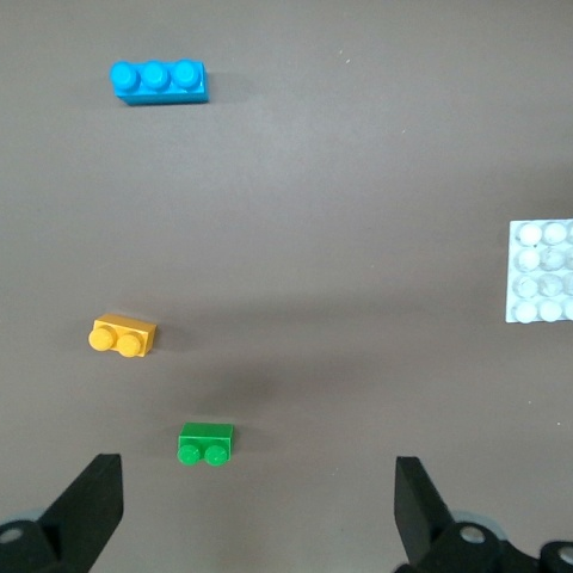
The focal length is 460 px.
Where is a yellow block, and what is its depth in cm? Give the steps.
Location: (117, 333)
Opposite edges: (93, 329), (152, 343)
Size in the image = sqrt((152 - 93)**2 + (343 - 329)**2) = 61 px
Actual size ~ 6.7 cm
Depth = focal length * actual size / size in the image = 460 * 6.7 / 61 = 50.5 cm
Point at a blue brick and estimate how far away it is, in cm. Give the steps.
Location: (155, 82)
Opposite edges: (112, 83), (206, 81)
Size in the image = sqrt((206 - 112)**2 + (83 - 81)**2) = 94 px
Actual size ~ 9.5 cm
Depth = focal length * actual size / size in the image = 460 * 9.5 / 94 = 46.5 cm
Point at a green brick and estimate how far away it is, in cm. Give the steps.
Location: (208, 442)
Opposite edges: (178, 444), (232, 444)
Size in the image = 232 - 178 = 54 px
Actual size ~ 6.4 cm
Depth = focal length * actual size / size in the image = 460 * 6.4 / 54 = 54.5 cm
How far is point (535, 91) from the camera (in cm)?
53.8
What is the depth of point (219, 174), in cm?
54.0
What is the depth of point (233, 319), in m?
0.57
